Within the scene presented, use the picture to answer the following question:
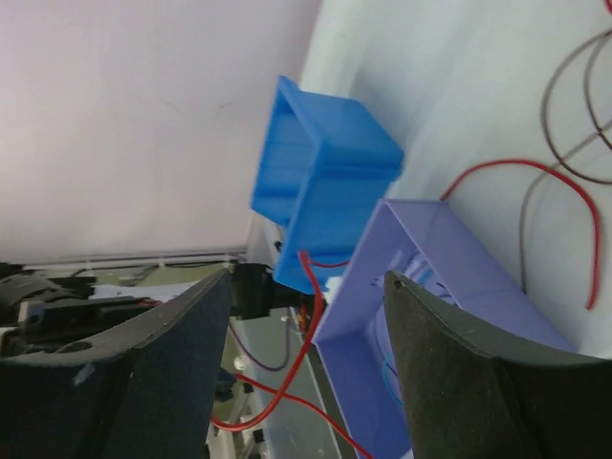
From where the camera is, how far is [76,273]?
879 mm

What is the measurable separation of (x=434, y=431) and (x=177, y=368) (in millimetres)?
63

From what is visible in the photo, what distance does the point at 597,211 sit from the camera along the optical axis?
0.238 m

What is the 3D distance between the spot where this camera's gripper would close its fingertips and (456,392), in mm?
82

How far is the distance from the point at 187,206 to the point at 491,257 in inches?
27.45

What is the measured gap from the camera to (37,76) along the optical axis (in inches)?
22.53

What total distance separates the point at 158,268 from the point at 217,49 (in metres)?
0.567

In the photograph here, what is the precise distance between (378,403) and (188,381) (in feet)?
1.239

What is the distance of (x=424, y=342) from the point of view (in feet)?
0.317

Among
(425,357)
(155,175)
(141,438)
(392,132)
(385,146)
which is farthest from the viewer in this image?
(155,175)

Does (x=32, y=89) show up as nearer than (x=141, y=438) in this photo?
No

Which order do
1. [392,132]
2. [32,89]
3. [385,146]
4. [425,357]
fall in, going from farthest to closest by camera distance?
[32,89] → [392,132] → [385,146] → [425,357]

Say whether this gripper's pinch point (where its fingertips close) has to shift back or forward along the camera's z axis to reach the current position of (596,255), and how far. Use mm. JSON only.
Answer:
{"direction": "forward", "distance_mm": 90}

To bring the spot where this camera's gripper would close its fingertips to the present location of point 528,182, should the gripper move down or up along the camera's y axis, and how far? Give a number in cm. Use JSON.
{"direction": "up", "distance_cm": 5.4}

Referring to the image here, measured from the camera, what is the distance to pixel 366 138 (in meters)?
0.402

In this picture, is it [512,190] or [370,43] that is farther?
[370,43]

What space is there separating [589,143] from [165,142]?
67.4cm

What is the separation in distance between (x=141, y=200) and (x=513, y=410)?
2.783ft

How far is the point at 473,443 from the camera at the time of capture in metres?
0.072

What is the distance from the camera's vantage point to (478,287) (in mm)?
273

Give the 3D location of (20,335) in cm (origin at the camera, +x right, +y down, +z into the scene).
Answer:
(-16.6, 5.9, 21.2)

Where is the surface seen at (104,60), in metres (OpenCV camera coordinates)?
(-0.325, -0.271, 0.585)

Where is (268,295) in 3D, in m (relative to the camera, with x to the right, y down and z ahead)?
(-0.067, 0.101, 0.600)

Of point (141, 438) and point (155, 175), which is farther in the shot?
point (155, 175)

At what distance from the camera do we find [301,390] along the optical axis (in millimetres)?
682

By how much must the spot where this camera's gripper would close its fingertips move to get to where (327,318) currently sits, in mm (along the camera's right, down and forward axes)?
(21, 84, 283)

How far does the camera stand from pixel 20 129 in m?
0.621
